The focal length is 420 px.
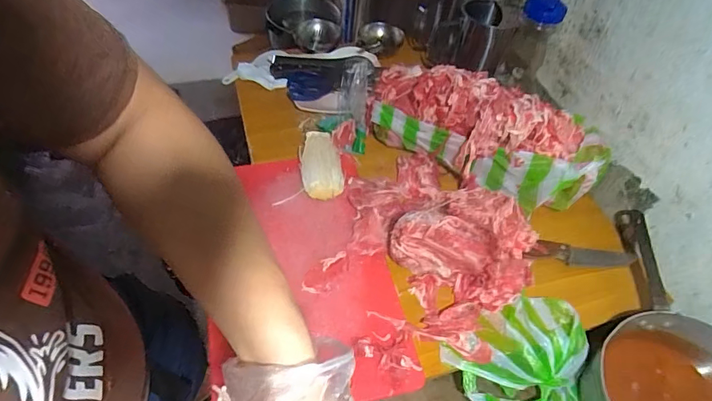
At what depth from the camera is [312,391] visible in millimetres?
241

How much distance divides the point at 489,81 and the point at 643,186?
317 millimetres

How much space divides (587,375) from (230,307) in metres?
0.563

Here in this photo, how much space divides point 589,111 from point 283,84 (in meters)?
0.616

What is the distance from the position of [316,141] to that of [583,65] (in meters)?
0.523

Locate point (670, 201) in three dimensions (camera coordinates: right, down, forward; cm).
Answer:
(49.7, 0.2, 66.6)

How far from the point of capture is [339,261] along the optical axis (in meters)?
0.659

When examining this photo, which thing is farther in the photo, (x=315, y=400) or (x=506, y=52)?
(x=506, y=52)

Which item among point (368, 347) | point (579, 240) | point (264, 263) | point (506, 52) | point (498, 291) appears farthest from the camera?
point (506, 52)

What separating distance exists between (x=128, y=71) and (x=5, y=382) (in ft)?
0.666

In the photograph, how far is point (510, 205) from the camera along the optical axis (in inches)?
26.45

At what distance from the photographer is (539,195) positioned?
71.1cm

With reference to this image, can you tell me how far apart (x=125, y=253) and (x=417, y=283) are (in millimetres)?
415

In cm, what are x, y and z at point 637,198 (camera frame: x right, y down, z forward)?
(47.3, -0.3, 70.8)

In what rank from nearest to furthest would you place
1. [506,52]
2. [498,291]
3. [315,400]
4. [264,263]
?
[315,400]
[264,263]
[498,291]
[506,52]

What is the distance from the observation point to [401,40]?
3.430ft

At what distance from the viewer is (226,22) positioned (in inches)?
93.75

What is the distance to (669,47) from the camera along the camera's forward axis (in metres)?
0.633

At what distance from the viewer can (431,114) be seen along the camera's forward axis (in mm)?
722

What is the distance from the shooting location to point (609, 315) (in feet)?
2.220

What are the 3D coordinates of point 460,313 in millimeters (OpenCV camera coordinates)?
(153, 166, 618)

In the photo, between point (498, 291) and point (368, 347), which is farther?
point (498, 291)

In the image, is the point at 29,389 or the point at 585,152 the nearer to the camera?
the point at 29,389
